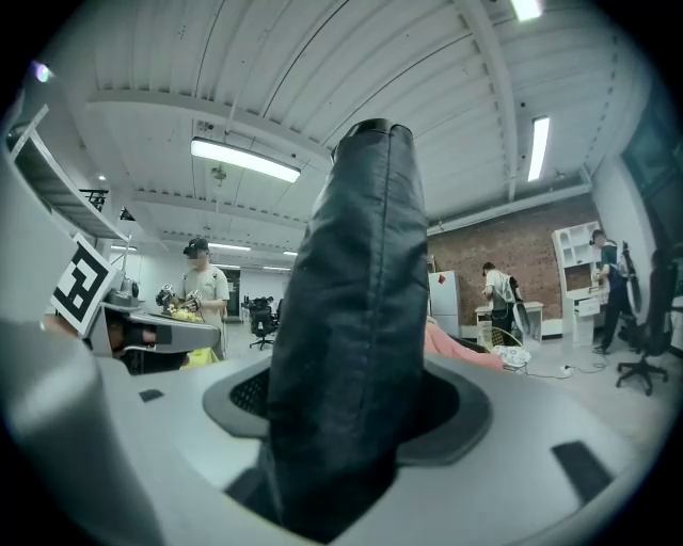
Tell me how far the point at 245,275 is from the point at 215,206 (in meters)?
3.240

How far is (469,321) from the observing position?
2.593 metres

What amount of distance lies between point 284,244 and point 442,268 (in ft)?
13.614

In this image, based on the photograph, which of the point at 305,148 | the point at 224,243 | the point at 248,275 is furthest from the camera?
the point at 248,275

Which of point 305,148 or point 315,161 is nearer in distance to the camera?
point 305,148

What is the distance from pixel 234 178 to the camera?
1.792 meters

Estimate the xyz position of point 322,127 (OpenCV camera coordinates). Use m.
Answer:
(-0.205, -1.429, 1.276)

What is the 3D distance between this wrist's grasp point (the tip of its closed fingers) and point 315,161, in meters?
2.138

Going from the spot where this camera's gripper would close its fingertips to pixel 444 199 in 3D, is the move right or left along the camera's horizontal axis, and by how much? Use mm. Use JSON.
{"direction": "right", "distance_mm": 1849}

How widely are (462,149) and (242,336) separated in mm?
5746

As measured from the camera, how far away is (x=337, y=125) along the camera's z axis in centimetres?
126.3

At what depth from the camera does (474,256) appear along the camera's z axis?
8.603 ft

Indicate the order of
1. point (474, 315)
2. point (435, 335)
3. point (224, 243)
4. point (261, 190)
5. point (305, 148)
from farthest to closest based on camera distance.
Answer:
point (224, 243) > point (474, 315) > point (261, 190) > point (305, 148) > point (435, 335)

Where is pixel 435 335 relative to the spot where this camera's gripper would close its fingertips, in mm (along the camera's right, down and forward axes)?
(768, 479, 1056)

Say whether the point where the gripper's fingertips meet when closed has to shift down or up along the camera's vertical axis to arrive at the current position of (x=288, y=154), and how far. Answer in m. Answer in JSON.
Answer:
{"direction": "up", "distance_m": 1.403}

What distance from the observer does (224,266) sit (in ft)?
15.180

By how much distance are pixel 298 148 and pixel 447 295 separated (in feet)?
10.115

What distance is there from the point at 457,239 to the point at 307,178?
9.986 ft

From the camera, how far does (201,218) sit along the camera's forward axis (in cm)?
255.1

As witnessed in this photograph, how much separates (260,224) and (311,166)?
1.965 m

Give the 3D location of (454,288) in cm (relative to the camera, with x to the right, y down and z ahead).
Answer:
(192.6, 30.7, 246.6)

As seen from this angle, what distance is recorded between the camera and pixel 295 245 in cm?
467.8

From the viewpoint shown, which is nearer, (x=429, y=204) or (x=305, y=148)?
(x=305, y=148)

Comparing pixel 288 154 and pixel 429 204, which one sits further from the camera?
pixel 429 204

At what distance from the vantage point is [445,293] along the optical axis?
256.8cm

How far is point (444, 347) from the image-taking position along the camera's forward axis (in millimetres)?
1100

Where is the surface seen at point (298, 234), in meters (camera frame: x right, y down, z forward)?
(-1.119, -0.914, 3.842)
